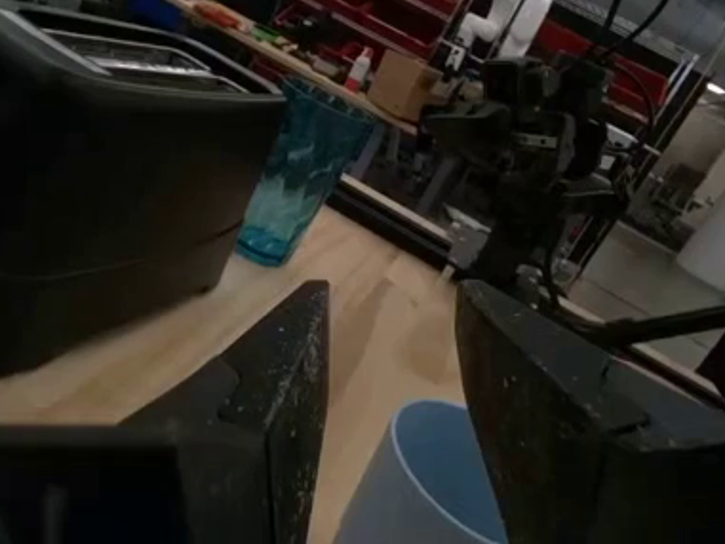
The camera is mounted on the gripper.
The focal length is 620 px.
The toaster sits 22.4 centimeters from the gripper's fingertips.
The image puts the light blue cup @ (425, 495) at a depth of 22.1 centimeters.
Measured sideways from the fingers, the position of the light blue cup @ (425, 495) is 1.8 centimeters right.
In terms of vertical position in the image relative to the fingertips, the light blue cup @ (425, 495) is further down.
